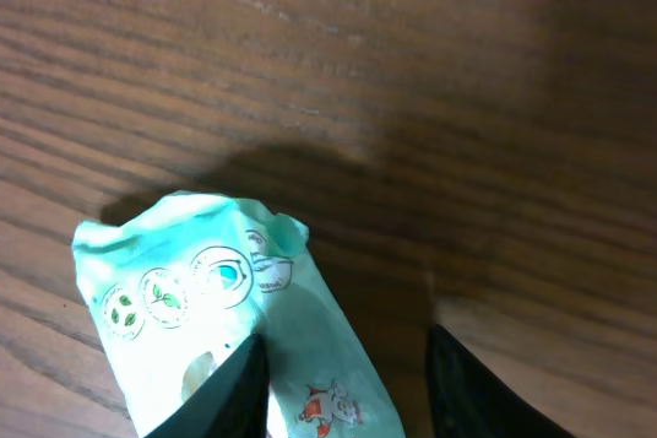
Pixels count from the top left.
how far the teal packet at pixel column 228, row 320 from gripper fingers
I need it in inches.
About 1.1 in.
